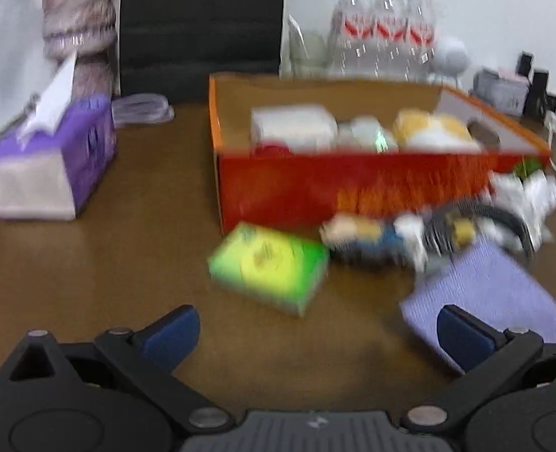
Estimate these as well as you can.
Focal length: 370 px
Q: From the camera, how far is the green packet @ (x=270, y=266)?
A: 23.5 centimetres
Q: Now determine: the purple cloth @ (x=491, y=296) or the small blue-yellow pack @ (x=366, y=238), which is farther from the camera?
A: The small blue-yellow pack
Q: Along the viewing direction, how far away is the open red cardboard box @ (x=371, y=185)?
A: 28.1 centimetres
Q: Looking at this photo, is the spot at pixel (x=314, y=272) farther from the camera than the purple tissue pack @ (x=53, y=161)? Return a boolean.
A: False
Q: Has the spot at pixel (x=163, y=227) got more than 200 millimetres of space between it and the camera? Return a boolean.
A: True
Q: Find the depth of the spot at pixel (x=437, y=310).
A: 19.8 centimetres
